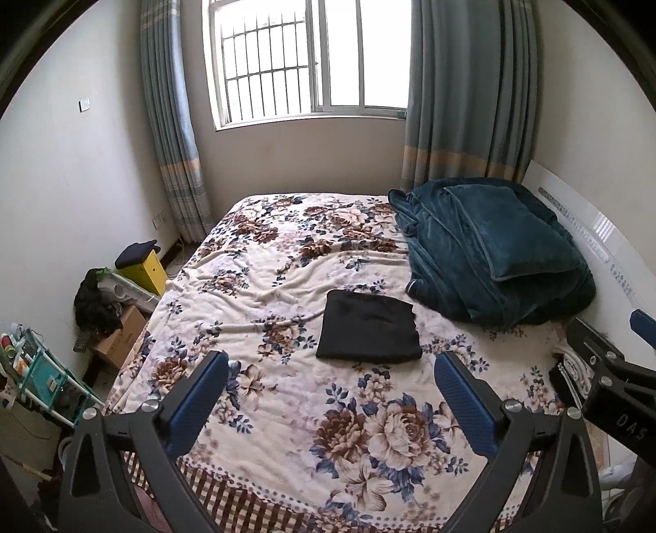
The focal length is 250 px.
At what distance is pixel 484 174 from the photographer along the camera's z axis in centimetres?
128.0

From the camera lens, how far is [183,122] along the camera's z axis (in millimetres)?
1224

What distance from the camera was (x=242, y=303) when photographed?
33.00 inches

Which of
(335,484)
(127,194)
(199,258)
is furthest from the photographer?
(127,194)

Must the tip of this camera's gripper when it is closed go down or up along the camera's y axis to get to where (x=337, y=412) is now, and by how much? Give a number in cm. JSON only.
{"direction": "down", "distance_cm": 31.0}

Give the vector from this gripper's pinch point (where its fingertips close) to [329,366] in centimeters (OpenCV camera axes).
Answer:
(0.0, 21.7, 54.0)

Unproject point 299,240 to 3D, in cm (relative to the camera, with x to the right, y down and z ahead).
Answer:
(-13.5, -16.5, 110.9)

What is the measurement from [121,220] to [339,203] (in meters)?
1.51

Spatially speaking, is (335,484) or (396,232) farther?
(396,232)

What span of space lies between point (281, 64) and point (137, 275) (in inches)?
67.36

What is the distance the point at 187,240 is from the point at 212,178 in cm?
62.2

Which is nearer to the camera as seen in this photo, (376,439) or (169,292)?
(376,439)

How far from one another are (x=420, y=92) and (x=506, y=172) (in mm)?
753

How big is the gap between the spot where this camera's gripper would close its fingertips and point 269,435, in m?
0.55

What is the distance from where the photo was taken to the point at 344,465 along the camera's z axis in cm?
46.1

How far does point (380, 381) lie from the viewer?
24.93 inches

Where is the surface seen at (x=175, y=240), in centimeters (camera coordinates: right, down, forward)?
(-135.5, -32.1, 188.7)

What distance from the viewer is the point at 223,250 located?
109.2 centimetres

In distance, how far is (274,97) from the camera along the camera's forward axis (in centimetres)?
139.3

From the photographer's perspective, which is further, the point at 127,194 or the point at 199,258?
the point at 127,194

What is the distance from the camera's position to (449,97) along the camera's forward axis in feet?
3.46

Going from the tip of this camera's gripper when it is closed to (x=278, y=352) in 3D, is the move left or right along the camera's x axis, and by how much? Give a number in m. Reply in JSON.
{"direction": "left", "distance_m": 0.148}

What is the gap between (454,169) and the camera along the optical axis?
52.07 inches

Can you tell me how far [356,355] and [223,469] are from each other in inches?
18.96

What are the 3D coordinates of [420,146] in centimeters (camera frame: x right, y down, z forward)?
(54.2, -77.4, 127.0)

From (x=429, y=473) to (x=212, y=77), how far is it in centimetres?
224.8

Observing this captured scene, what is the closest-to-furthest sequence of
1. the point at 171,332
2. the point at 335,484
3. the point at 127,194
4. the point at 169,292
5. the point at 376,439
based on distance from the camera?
the point at 335,484, the point at 376,439, the point at 171,332, the point at 169,292, the point at 127,194
